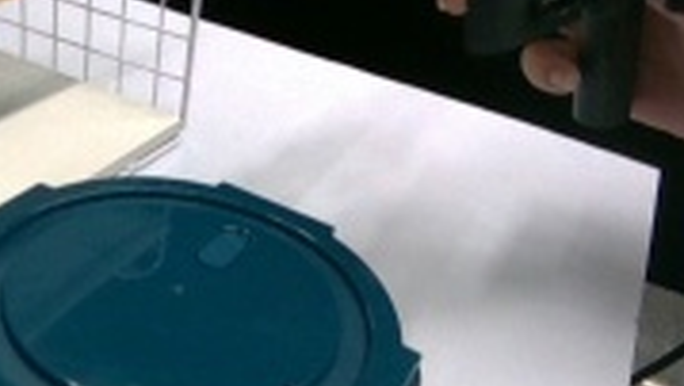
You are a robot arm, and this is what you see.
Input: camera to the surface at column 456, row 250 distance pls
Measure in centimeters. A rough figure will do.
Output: 45
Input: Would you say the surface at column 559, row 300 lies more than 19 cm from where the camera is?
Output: Yes.
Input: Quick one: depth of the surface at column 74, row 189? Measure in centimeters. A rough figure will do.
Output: 30
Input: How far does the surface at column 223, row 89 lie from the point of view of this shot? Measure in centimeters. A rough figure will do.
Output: 57
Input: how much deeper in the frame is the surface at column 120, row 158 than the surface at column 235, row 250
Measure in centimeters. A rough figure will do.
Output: 15
